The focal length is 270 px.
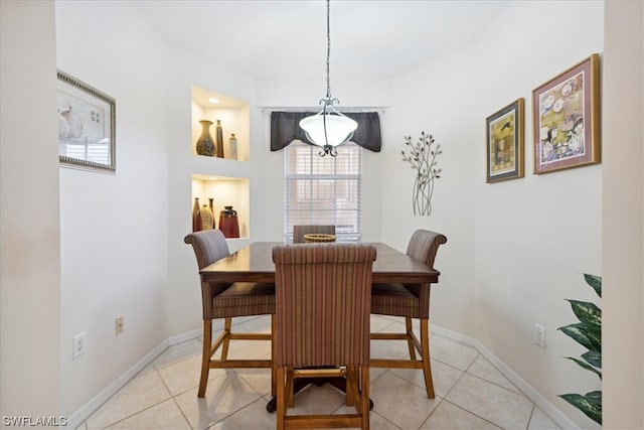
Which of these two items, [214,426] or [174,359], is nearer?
[214,426]

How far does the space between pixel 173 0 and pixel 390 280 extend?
7.73 ft

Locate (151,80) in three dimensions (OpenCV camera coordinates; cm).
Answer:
(-132, -104, 212)

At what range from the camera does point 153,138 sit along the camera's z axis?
214 cm

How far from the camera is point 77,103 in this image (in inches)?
58.9

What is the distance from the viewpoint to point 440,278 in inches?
101

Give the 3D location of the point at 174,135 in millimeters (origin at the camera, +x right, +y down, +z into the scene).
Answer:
(-1263, -681, 2348)

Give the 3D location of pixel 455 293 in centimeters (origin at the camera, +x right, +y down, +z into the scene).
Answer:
(120, 70, 246)

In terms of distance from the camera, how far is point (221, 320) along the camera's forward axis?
9.00 feet

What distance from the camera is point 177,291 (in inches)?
93.5

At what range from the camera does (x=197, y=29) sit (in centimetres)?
221

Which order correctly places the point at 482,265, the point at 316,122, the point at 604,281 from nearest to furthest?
the point at 604,281 → the point at 316,122 → the point at 482,265

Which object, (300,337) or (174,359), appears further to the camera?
(174,359)

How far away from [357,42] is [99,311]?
2.76 metres

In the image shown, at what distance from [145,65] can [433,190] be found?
2.61 m

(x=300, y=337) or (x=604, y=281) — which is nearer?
(x=604, y=281)

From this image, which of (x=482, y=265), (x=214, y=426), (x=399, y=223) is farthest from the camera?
(x=399, y=223)

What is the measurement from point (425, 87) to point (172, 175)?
8.23 feet

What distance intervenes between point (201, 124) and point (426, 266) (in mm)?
2499

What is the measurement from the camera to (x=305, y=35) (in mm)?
2303

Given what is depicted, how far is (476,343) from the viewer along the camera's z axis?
2.26 metres

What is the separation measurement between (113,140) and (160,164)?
505mm

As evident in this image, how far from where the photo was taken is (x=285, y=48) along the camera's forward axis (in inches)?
98.2
